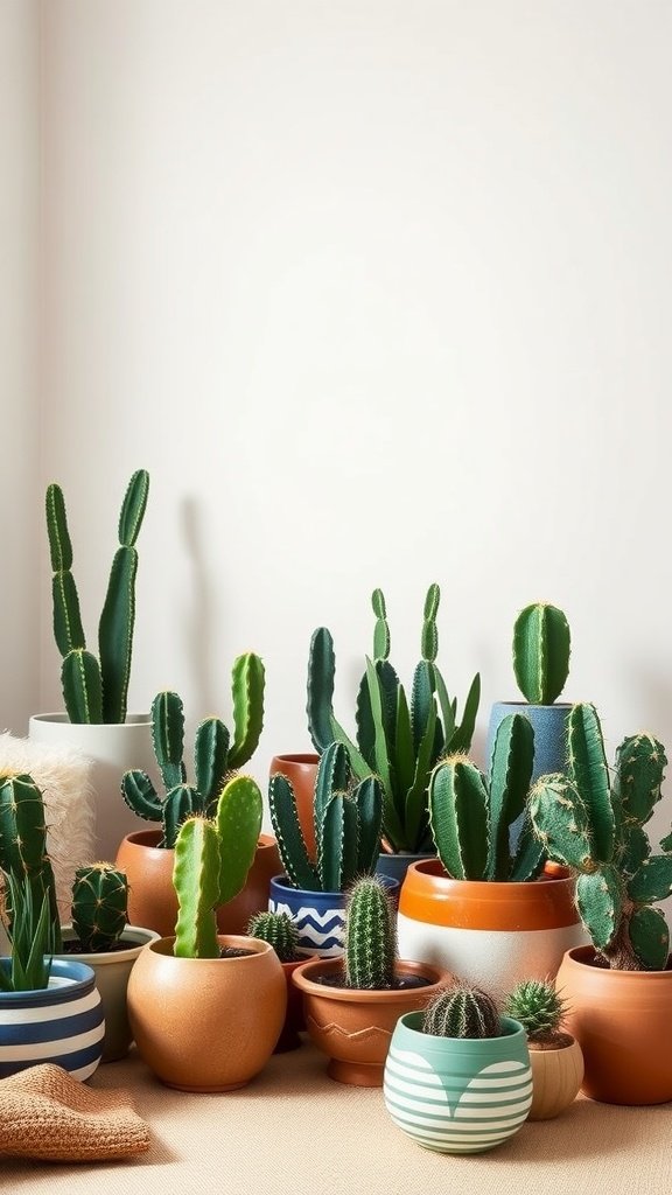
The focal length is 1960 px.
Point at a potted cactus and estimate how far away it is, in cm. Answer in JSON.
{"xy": [100, 670], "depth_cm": 190.5}
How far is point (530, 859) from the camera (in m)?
1.590
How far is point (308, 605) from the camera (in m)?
1.956
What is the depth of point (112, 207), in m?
2.034
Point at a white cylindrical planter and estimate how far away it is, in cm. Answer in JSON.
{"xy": [105, 767], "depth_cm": 183.3}
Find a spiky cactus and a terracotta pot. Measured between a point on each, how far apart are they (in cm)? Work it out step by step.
Spiky cactus: pixel (393, 720), depth ~ 178.6 cm
Terracotta pot: pixel (489, 924), depth ~ 154.4 cm
Difference in the image plane ~ 16.0 cm
Depth difference = 178.6 - 154.4 = 24.2 cm
Total distance = sqrt(difference in the image plane**2 + depth difference**2) = sqrt(16.0**2 + 24.2**2) = 29.0 cm
